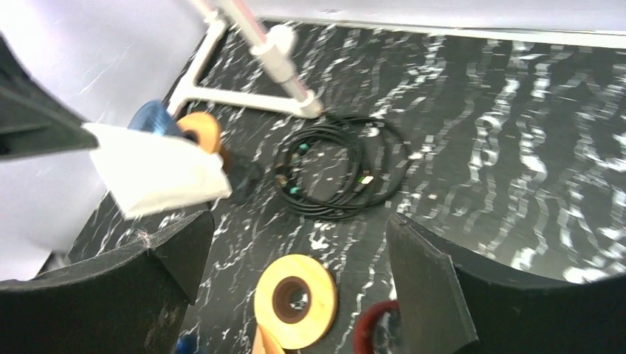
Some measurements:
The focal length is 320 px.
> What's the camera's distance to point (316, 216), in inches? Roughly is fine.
approximately 19 in
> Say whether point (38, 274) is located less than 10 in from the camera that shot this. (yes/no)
no
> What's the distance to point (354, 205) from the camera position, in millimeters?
approximately 450 mm
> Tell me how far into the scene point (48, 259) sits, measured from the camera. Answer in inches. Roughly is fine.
approximately 30 in
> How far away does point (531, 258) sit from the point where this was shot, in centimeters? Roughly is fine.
approximately 35 cm
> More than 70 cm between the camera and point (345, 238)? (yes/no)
no
